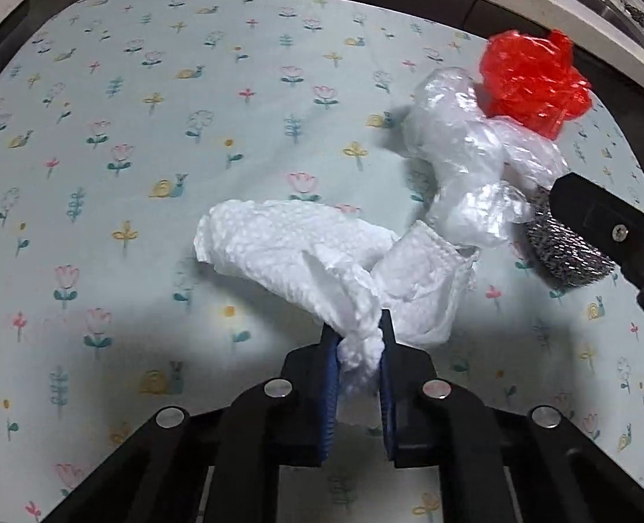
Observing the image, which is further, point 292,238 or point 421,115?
point 421,115

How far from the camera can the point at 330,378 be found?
8.8 cm

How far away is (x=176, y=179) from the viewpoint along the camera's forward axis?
178mm

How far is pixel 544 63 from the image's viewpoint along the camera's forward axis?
17.3cm

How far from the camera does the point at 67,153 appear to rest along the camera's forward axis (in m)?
0.173

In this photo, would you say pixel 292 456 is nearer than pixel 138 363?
Yes

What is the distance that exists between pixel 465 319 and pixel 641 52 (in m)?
0.636

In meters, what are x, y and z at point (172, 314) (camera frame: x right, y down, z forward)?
(-0.068, 0.025, 0.151)

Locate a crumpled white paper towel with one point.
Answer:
(321, 256)

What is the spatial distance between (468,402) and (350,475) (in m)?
0.091

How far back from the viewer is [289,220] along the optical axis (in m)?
0.133

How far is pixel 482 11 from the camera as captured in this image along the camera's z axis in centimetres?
32.7

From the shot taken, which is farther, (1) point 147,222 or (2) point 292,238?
(1) point 147,222

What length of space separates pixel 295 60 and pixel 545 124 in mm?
187

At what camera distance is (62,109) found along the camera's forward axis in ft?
0.609

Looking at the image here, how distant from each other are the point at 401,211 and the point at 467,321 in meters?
0.069

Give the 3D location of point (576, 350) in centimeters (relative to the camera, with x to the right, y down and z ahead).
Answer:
(15.3, 5.9, 17.3)

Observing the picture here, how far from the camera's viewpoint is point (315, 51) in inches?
9.44

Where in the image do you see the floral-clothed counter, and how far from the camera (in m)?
(95, 140), 0.180 m
